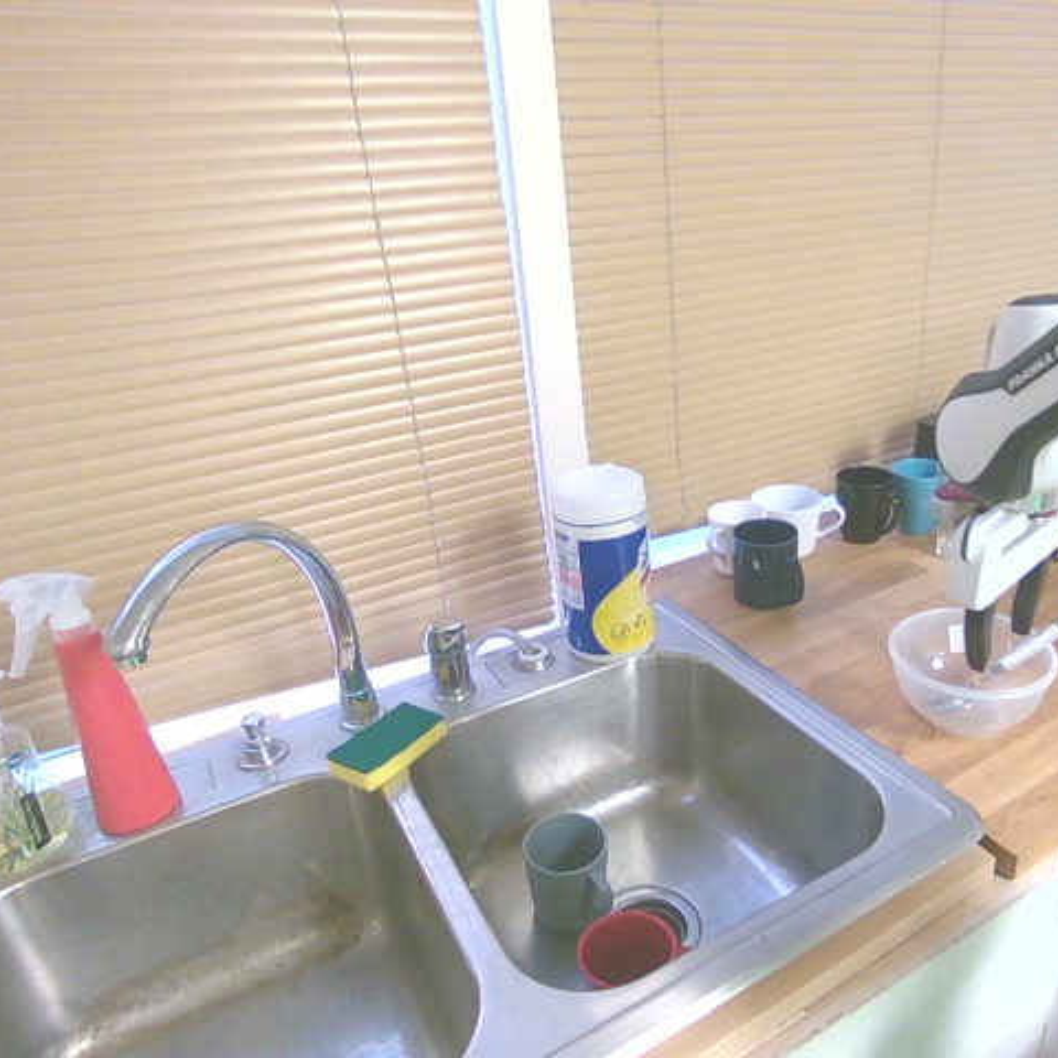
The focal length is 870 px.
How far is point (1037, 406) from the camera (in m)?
0.573
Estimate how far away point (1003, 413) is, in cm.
60.1
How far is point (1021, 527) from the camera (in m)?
0.770
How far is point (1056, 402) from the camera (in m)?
0.558
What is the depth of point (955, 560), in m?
0.755
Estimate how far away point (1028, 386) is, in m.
0.577
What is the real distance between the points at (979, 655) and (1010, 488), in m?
0.262
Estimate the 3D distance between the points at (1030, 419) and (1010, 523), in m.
0.193
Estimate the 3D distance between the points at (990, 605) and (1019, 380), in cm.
27.5
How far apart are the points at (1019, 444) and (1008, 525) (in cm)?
17.4
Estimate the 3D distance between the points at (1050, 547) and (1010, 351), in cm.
22.0
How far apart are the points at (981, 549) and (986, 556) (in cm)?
0.7
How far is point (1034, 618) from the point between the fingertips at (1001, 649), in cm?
4.8
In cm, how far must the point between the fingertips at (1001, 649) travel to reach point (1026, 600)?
5.5
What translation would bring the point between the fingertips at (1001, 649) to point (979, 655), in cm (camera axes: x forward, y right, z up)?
-4.0, -3.8, -0.1
